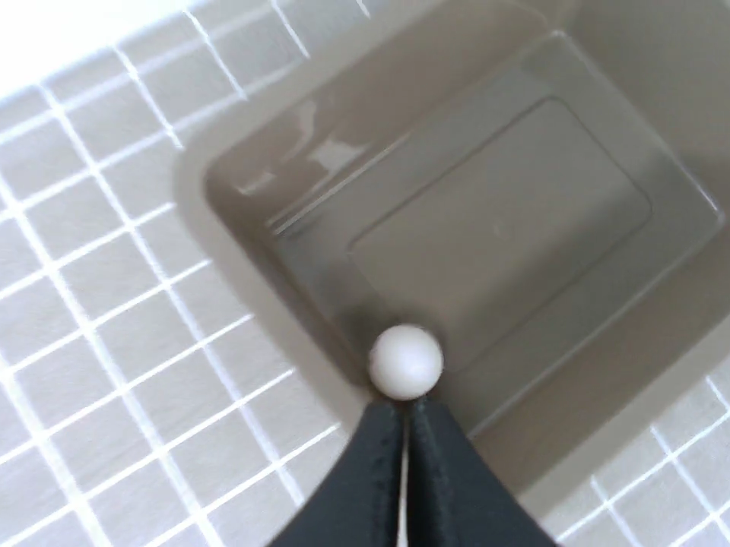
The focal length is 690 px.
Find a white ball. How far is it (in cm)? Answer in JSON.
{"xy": [407, 354], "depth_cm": 35.8}
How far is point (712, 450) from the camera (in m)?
0.403
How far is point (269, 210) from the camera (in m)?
0.394
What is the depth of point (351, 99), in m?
0.344
